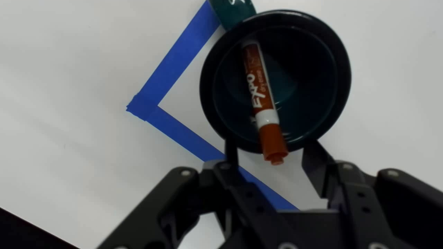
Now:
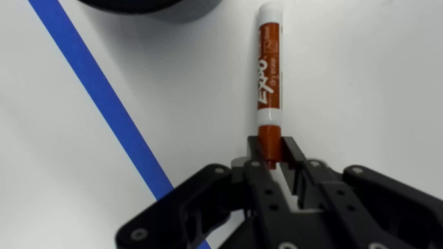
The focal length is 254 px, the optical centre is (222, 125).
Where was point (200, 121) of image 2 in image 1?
hidden
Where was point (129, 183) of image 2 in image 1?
hidden
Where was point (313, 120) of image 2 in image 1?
[396, 137]
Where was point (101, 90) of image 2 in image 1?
hidden
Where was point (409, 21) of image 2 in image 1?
out of view
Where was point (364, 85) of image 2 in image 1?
[429, 100]
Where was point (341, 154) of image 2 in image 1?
[425, 151]
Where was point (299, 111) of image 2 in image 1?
[383, 135]
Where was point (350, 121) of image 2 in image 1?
[425, 128]
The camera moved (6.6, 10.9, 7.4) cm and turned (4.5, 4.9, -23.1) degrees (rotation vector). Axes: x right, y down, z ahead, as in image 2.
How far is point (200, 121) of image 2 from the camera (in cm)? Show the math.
Match in image 1: hidden, so can't triangulate
Depth ≈ 22.7 cm
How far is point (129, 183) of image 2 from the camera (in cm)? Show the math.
Match in image 1: hidden, so can't triangulate
Depth ≈ 25.1 cm
